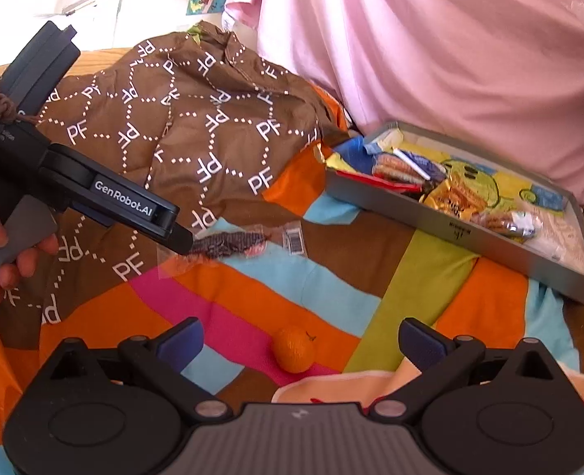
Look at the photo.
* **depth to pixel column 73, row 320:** 18.6 cm
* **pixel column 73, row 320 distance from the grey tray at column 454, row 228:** 35.3 cm
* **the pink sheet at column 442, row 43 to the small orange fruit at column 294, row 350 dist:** 53.0 cm
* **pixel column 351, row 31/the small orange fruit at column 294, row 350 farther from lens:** pixel column 351, row 31
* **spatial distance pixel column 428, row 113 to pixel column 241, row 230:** 37.0 cm
